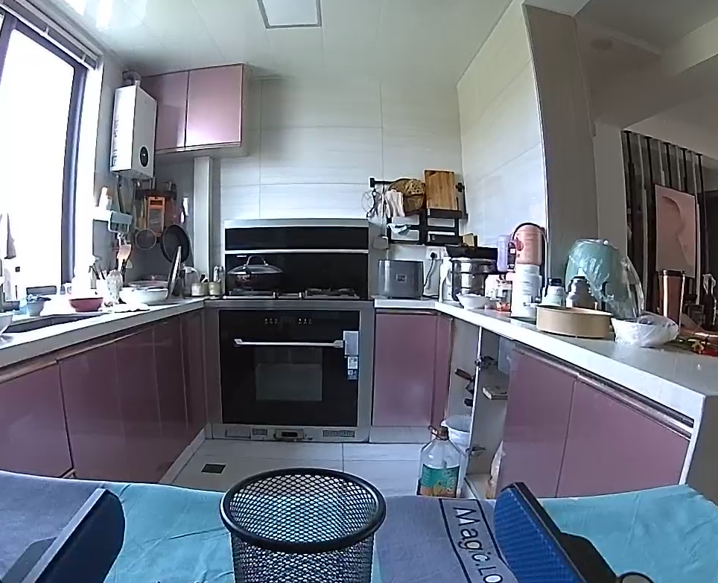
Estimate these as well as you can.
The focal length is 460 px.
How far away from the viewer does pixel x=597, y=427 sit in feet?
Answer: The depth of pixel x=597, y=427 is 2.6 feet.
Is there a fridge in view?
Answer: No.
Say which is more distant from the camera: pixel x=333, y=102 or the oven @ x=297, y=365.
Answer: Of pixel x=333, y=102 and the oven @ x=297, y=365, the camera is farther from pixel x=333, y=102.
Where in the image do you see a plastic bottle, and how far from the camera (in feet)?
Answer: x=439, y=465, 5.6 feet
